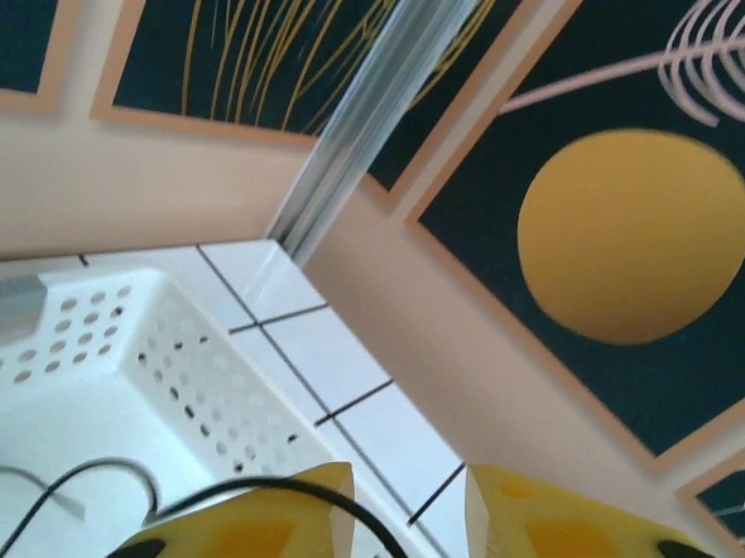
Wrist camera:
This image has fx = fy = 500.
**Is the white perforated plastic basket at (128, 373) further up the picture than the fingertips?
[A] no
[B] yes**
B

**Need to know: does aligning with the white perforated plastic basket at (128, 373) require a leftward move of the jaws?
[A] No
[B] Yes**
B

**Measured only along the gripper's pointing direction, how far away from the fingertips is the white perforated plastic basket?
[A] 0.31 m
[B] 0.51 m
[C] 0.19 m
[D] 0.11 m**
C

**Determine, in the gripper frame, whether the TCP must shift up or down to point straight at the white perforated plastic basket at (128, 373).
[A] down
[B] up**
A

